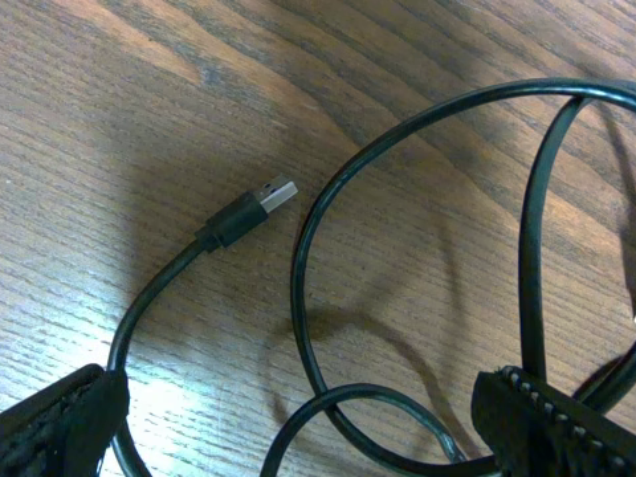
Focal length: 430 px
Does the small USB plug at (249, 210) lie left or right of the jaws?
left
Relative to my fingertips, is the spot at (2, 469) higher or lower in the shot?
lower
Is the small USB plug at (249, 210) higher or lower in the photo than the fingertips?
higher
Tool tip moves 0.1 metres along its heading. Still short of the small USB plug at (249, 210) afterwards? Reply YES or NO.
NO
